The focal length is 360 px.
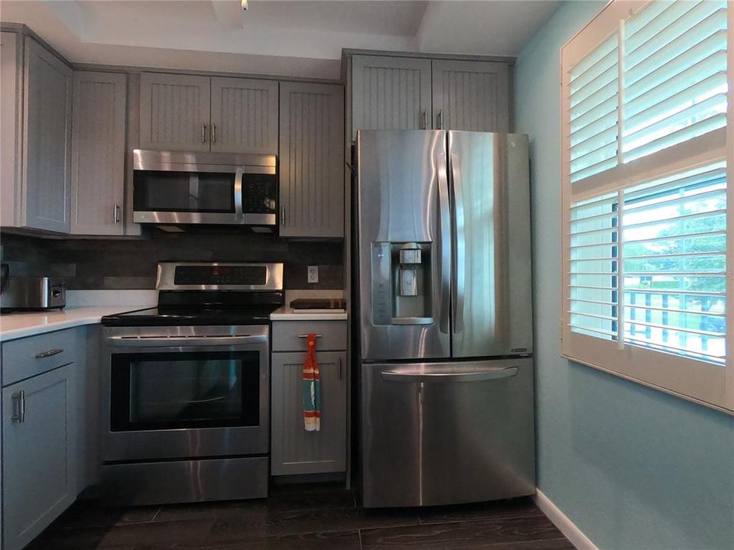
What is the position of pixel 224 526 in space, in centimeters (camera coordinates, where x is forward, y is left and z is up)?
(165, 65, -115)

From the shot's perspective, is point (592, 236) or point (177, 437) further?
point (177, 437)

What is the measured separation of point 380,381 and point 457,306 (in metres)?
0.50

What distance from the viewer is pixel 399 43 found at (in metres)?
2.00

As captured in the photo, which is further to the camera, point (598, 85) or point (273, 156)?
point (273, 156)

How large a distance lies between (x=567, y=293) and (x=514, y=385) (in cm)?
53

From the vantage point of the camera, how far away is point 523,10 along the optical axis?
5.35ft

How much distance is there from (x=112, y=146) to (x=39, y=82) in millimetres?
397

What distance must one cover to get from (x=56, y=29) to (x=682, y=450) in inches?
121

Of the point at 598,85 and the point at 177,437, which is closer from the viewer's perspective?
the point at 598,85

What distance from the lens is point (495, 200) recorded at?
1739mm

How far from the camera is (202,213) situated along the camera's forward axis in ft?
6.75

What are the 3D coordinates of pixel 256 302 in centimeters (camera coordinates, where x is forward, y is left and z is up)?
(233, 71, -18)

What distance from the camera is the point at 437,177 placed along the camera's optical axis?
168cm

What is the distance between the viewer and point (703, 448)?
101 cm

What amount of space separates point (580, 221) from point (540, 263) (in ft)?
1.13

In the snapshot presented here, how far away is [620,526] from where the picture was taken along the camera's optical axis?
1303 mm

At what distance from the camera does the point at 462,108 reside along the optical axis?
1.98 metres

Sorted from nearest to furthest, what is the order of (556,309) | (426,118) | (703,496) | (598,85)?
(703,496) → (598,85) → (556,309) → (426,118)

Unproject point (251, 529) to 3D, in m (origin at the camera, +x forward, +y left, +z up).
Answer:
(1.63, 0.52, -1.15)

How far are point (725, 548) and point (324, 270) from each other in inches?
82.6

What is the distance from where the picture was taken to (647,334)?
1177 millimetres

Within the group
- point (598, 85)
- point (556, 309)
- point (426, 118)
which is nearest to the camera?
point (598, 85)
